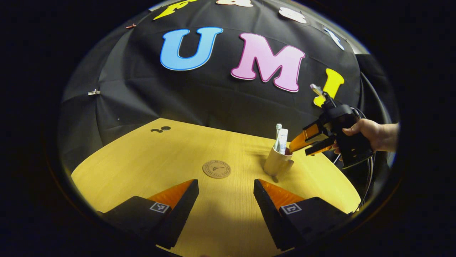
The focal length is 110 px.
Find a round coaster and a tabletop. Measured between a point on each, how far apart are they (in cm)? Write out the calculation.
Round coaster: at (216, 169), depth ≈ 33.2 cm
Tabletop: at (228, 214), depth ≈ 18.5 cm
Gap across the image ≈ 8.0 cm
Depth gap = 33.2 - 18.5 = 14.7 cm
Distance = √(gap across the image² + depth gap²) = √(8.0² + 14.7²) = 16.7 cm
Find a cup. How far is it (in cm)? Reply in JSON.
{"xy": [277, 162], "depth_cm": 31.8}
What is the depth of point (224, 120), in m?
0.624
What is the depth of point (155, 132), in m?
0.461
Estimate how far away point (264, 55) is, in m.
0.415
